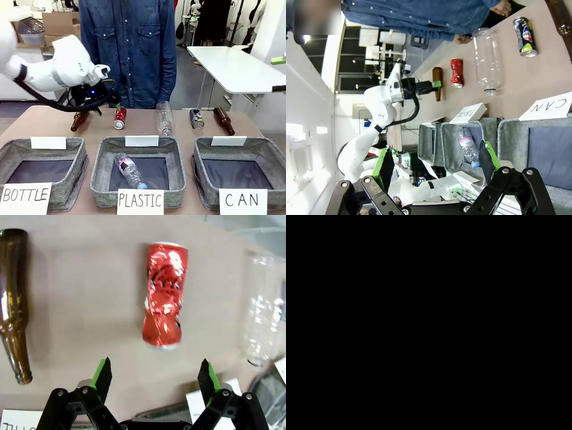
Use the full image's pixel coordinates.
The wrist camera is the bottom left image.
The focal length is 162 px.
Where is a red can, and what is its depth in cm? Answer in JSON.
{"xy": [164, 295], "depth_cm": 18.6}
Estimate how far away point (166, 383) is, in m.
0.277
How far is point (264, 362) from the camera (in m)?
0.374
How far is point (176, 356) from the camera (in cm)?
26.6
